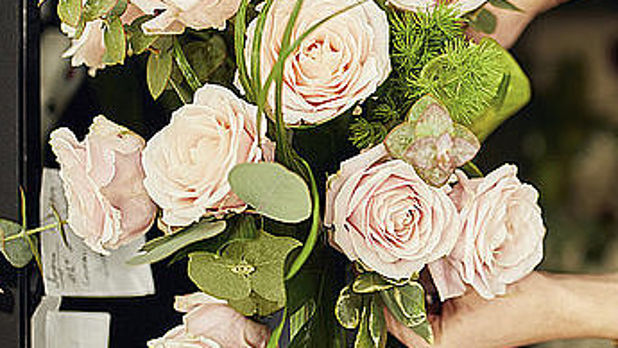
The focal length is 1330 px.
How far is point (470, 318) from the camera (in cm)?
76.3
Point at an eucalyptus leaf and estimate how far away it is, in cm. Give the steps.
Location: (178, 241)
Endpoints: (128, 262), (224, 221)
Apparent size = √((224 - 128)² + (262 - 221)²) = 104 px
Physical size ≈ 5.2 cm
Depth = focal length · physical size / apparent size = 1330 · 5.2 / 104 = 66.5 cm
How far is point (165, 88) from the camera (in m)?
0.699
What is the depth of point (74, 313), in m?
0.778
